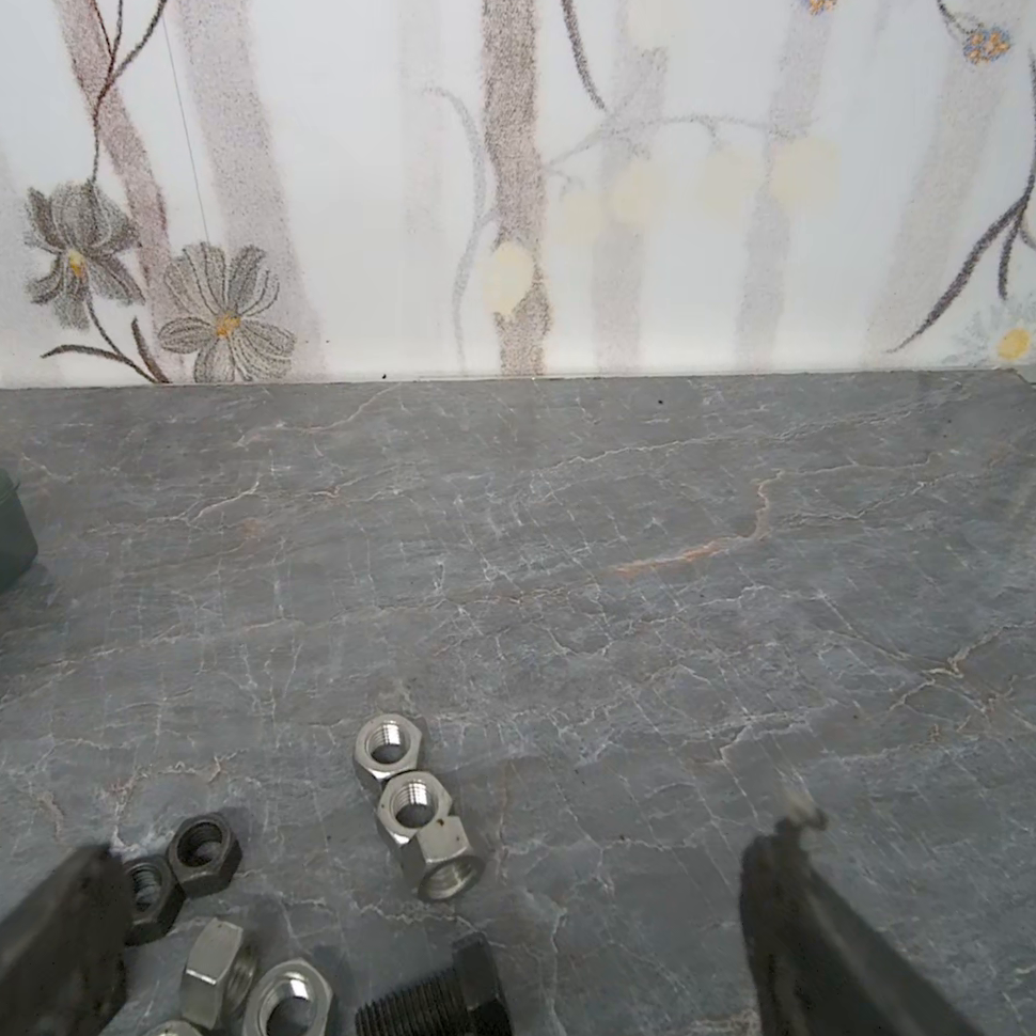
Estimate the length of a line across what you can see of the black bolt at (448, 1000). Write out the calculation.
Real size ≈ 4.2 cm
Endpoints: (355, 1021), (502, 989)
Size in pixels = √((502 - 355)² + (1021 - 989)²) = 150 px
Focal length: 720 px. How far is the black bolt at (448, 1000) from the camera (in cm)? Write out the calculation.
Depth = focal length × real size / size in pixels = 720 × 4.2 / 150 = 20.2 cm
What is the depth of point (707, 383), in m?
0.47
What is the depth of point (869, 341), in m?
0.50
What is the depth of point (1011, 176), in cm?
44.0
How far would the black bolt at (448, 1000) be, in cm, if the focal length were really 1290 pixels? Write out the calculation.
Depth = focal length × real size / size in pixels = 1290 × 4.2 / 150 = 36.1 cm
